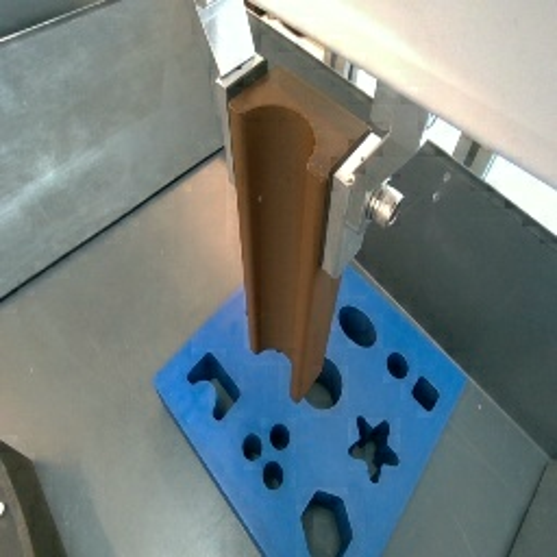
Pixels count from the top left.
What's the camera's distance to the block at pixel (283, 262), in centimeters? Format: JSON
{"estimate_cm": 16.6}
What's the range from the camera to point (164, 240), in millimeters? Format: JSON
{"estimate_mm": 473}
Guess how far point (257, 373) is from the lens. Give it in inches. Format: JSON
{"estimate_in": 13.3}
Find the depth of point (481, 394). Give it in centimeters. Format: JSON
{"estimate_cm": 38.5}
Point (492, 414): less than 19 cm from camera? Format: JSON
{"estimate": false}
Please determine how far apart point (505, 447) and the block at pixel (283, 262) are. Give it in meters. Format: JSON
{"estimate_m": 0.342}
